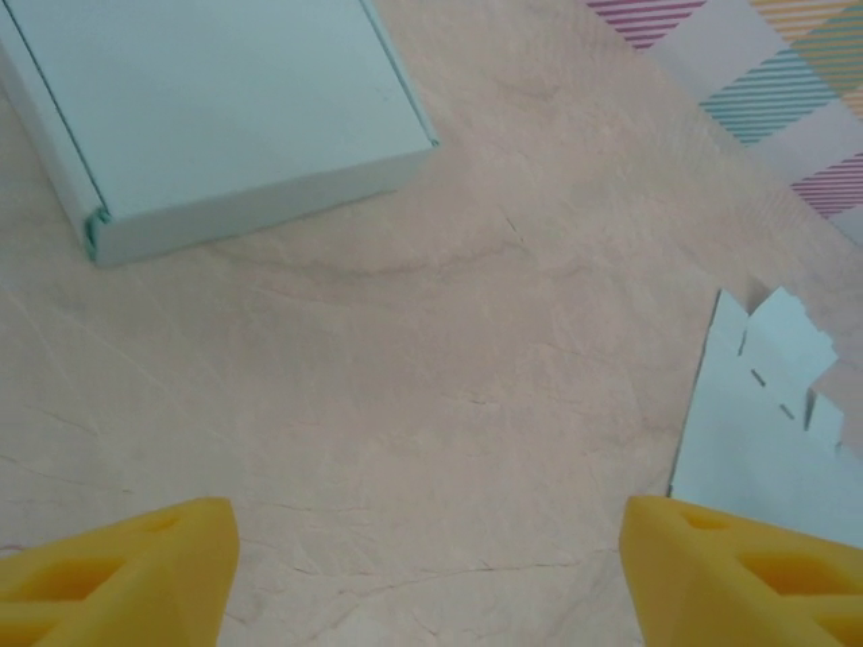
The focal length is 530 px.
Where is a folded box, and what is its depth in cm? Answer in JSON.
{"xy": [229, 121], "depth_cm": 19.6}
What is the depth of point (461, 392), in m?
0.271
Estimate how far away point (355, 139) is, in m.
0.225
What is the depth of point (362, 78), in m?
0.236
